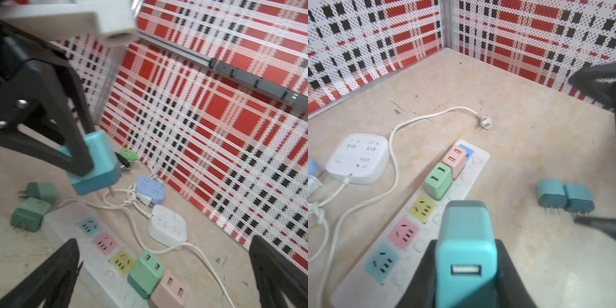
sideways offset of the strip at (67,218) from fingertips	Left: 6.5 inches.
